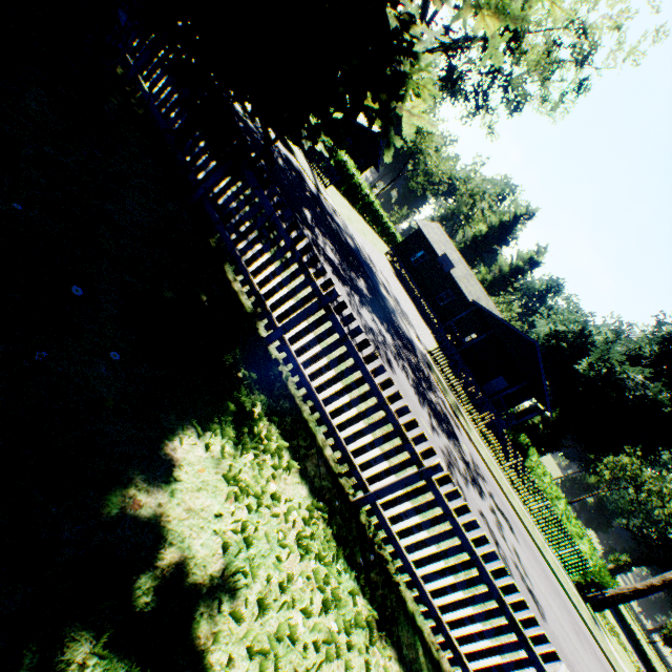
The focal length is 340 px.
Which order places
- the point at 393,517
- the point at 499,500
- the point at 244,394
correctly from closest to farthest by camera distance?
the point at 244,394 < the point at 393,517 < the point at 499,500

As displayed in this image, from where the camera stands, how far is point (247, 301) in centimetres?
498

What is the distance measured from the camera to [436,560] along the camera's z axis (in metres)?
4.14

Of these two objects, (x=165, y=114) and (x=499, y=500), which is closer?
(x=165, y=114)

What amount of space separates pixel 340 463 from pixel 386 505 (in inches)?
30.7

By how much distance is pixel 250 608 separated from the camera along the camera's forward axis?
8.18 feet

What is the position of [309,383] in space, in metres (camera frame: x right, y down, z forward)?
(-0.37, 0.66, 4.61)

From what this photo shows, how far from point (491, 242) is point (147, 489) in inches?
2719

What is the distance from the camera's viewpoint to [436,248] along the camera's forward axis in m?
33.8

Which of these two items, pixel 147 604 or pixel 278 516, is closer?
pixel 147 604

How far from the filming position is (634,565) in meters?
68.4

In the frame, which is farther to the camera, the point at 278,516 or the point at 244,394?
the point at 244,394

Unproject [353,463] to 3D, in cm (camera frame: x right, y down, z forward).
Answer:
(23, 168, 443)

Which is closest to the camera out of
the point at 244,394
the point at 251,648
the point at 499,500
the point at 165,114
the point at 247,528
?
the point at 251,648

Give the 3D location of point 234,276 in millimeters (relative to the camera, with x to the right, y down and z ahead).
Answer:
(-1524, -892, 5055)

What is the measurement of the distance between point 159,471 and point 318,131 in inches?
128

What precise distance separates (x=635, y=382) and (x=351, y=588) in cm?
4614

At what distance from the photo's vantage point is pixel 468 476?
36.4 feet

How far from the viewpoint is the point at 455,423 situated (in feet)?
48.0

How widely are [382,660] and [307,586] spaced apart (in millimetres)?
1219

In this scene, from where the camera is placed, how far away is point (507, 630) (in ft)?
12.8

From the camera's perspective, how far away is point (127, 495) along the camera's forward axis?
2.22m

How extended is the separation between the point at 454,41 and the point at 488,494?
81.0ft
